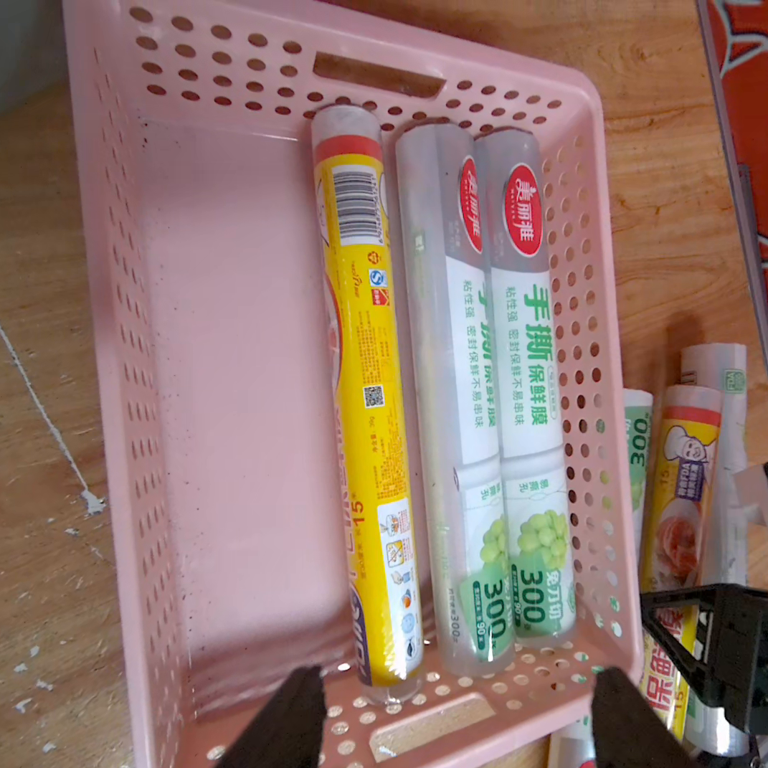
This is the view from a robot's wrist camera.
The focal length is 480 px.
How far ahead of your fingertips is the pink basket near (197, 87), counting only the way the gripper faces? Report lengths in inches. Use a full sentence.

Only counting the approach direction, the pink basket near (197, 87) is forward of the fingertip plane by 8.5 in.

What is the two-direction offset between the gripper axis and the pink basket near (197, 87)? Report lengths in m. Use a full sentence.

The in-plane displacement from the gripper axis to the pink basket near (197, 87) amounts to 0.124 m left and 0.116 m up.

